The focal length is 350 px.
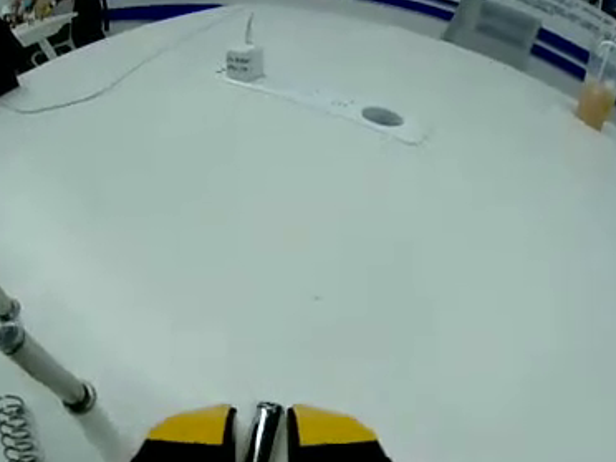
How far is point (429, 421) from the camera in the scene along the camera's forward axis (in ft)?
0.421

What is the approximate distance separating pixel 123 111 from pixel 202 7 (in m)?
2.859

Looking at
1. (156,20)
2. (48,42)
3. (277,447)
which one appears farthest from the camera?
(156,20)

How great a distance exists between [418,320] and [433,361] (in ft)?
0.077

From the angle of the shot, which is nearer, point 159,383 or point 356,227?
point 159,383

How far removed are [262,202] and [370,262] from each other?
0.078 m

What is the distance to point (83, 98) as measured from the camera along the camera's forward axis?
0.347 m

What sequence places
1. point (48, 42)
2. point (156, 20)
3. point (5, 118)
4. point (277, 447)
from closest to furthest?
point (277, 447), point (5, 118), point (48, 42), point (156, 20)

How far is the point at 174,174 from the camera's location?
0.236m

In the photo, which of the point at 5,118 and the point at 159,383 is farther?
the point at 5,118

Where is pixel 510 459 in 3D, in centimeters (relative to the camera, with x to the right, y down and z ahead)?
(9.7, 10.1, 11.3)

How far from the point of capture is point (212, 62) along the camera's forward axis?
0.434 m

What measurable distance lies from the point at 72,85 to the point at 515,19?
1552 mm

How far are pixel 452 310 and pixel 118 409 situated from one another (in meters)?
0.169

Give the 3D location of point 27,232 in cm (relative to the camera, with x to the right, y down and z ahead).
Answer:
(-19.2, -0.1, 18.3)

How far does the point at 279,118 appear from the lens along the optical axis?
1.011ft

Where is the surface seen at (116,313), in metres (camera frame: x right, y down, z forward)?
(-0.095, 0.041, 0.151)

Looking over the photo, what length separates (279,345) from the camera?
0.495ft

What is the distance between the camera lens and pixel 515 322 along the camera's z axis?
6.61 inches

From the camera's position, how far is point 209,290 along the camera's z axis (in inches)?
6.62

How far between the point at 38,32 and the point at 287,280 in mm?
2141

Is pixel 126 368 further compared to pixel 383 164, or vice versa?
pixel 383 164

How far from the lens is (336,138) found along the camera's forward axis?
0.288 meters
